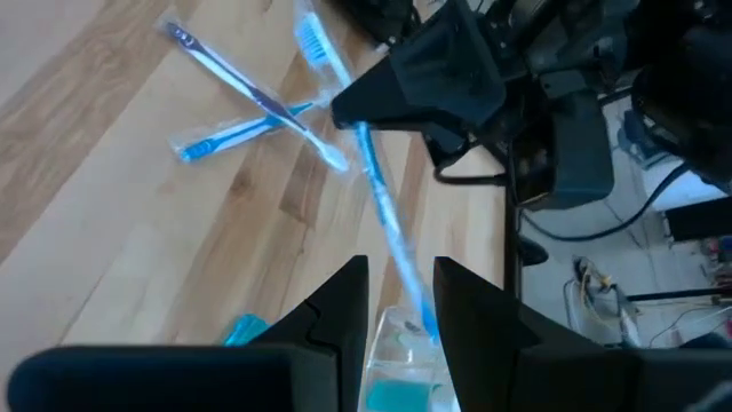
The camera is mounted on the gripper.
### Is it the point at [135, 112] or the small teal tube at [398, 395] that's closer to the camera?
It's the point at [135, 112].

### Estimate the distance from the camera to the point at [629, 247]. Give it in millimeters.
It's about 4382mm away.

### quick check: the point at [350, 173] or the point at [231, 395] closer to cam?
The point at [231, 395] is closer to the camera.

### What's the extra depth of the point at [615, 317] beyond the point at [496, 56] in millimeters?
It's 3208mm deeper.

